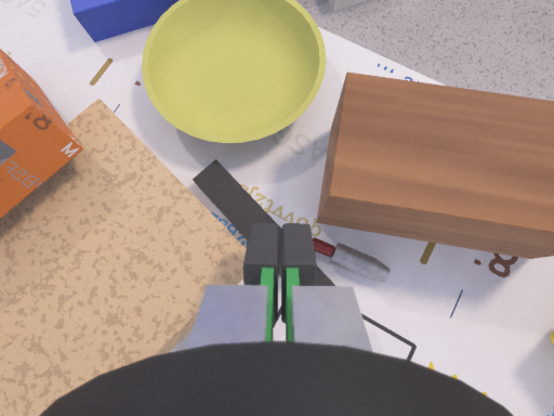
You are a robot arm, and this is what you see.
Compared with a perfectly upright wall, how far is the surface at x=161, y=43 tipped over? 35 degrees
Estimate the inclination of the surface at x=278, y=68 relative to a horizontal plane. 2 degrees
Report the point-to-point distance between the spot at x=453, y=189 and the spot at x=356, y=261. 2 in
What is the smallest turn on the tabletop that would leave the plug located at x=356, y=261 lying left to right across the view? 24 degrees
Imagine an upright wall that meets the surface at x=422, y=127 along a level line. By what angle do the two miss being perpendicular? 0 degrees
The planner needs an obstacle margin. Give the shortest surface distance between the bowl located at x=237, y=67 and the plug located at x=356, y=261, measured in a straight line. 2 in
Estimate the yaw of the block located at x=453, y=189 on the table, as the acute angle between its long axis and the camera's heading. 75 degrees
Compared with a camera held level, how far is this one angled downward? 76 degrees
